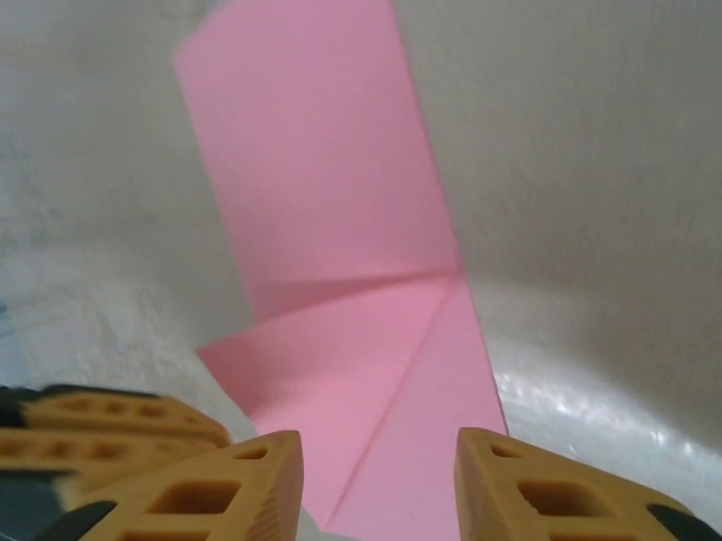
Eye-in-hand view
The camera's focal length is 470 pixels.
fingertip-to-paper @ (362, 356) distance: 2.4 inches
